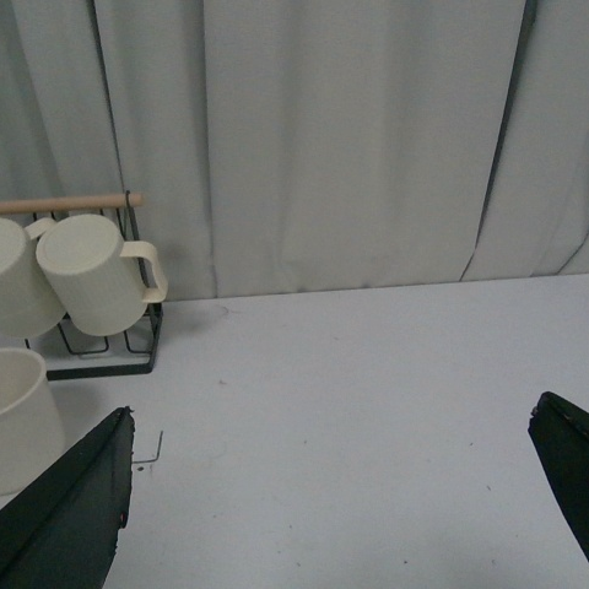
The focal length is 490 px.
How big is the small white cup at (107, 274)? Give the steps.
Physical size ≈ 11.7 cm
Edge pixels: (73, 216), (135, 320)
Size in the image = sqrt((135 - 73)^2 + (320 - 216)^2) = 121 px
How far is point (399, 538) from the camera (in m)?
0.359
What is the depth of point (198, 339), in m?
0.581
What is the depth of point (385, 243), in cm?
63.0
